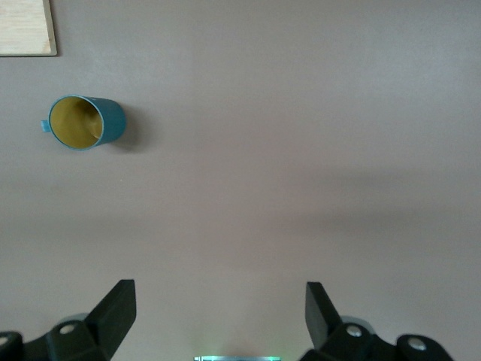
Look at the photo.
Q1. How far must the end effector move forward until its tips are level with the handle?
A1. around 0.306 meters

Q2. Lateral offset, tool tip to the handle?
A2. left by 0.294 meters

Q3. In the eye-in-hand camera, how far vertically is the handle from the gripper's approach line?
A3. up by 0.110 meters

